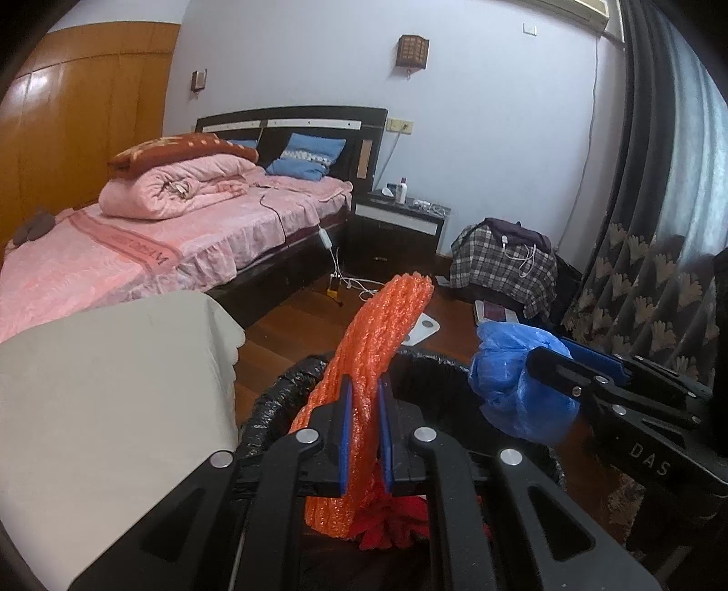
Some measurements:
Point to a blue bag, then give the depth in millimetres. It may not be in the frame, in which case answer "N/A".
[514, 387], 140 mm
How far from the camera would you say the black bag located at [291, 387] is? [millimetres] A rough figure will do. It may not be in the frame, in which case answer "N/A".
The black bag located at [291, 387] sits about 262 mm away.
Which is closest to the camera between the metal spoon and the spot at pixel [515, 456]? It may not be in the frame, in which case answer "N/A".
N/A
